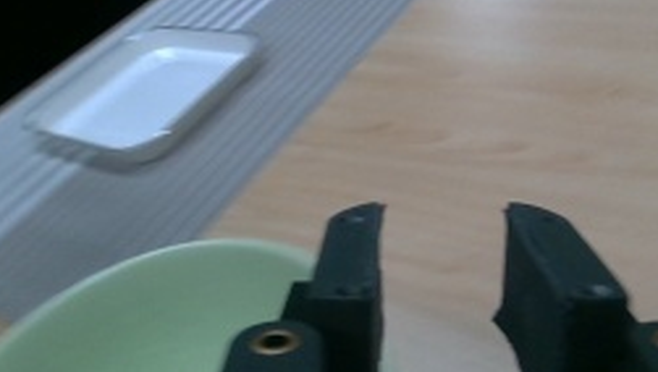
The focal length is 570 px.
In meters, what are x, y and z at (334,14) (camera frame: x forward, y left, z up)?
(0.507, -0.006, 0.149)

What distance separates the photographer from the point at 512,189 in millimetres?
296

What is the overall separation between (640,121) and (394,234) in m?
0.15

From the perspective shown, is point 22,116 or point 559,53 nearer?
point 559,53

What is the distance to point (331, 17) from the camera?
50.6 cm

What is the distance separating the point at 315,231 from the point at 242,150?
105 millimetres

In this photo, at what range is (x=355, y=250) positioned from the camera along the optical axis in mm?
89

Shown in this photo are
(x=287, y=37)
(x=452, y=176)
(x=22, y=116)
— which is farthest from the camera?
(x=22, y=116)

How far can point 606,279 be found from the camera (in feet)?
0.24

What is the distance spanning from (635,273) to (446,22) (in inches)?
10.56

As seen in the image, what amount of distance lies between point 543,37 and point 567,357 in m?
0.36

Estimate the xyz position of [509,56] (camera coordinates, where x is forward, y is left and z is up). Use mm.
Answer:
(386, -125, 90)

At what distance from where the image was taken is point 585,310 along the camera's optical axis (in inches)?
2.77

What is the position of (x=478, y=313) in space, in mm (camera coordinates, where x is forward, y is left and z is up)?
(249, -68, -58)

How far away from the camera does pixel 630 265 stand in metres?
0.24

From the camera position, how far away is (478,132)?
13.30 inches

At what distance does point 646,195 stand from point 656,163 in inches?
0.92

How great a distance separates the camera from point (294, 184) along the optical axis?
0.35 meters

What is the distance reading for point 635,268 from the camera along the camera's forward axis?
9.43 inches

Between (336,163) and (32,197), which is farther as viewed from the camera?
(32,197)

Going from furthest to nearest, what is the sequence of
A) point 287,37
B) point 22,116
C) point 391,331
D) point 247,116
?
point 22,116
point 287,37
point 247,116
point 391,331

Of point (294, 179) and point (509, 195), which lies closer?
point (509, 195)

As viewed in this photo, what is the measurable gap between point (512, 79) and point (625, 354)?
1.053ft
